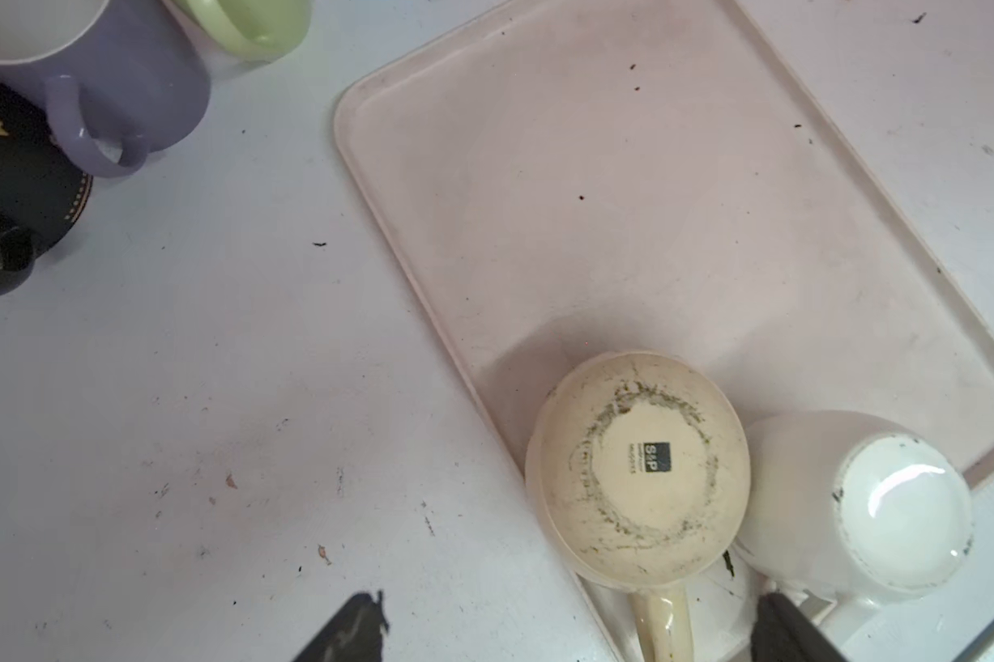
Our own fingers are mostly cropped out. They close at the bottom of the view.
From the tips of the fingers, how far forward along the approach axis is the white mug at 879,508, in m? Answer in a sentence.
In the pointing direction, the distance still to close between the jaws and the white mug at 879,508 is 0.087 metres.

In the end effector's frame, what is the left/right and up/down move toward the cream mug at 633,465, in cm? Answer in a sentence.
To line the gripper up with the cream mug at 633,465 in its own frame, it should move 2.8 centimetres to the right and 5.6 centimetres down.

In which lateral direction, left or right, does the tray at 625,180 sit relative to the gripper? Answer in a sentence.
With respect to the fingers, the tray at 625,180 is located on the right.

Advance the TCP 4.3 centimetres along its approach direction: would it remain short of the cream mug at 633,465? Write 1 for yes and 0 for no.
1

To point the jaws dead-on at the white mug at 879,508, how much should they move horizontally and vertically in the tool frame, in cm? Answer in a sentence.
The sideways and vertical offset from the gripper's axis to the white mug at 879,508 is 11.6 centimetres to the right and 5.9 centimetres down.

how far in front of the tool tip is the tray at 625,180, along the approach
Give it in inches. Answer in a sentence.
For the fingertips to be even with the tray at 625,180, the arm must advance 10.9 inches.

